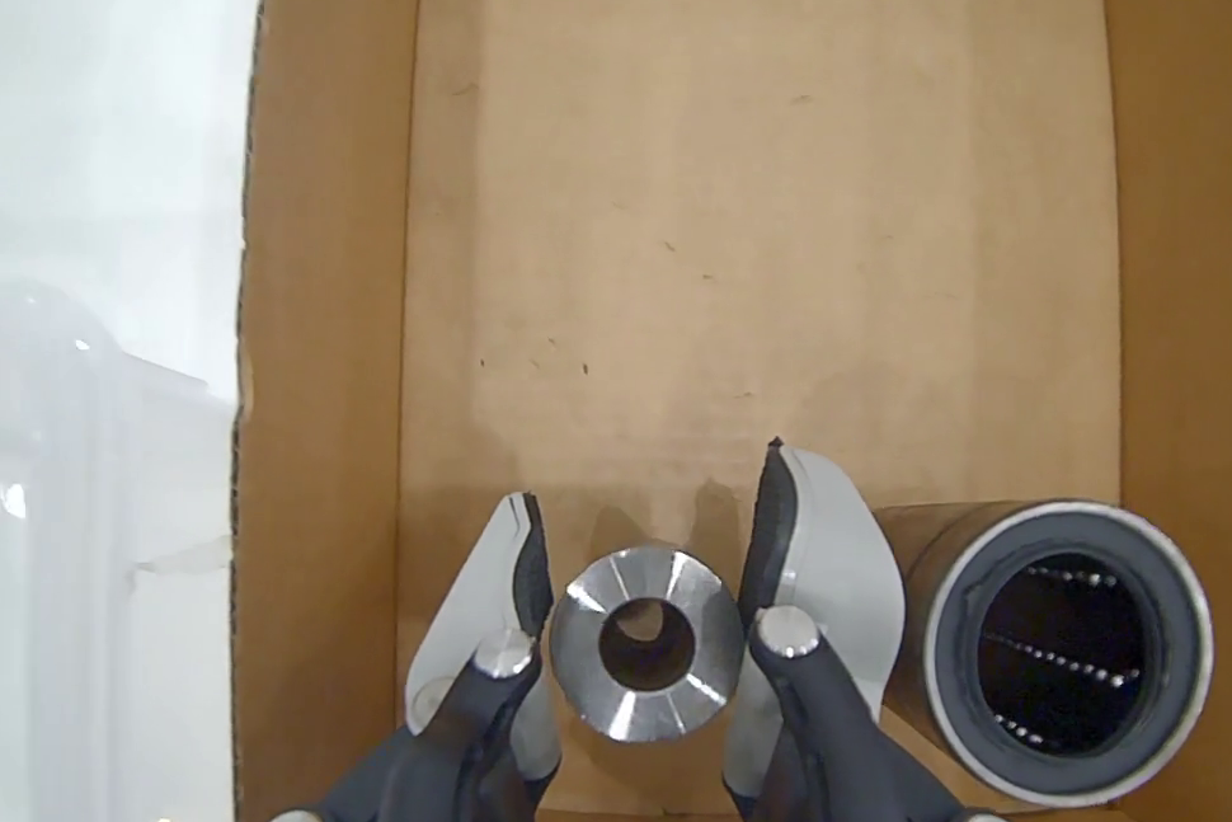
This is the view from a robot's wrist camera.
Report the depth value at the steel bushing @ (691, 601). 116 mm
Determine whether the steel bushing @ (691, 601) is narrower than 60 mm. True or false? True
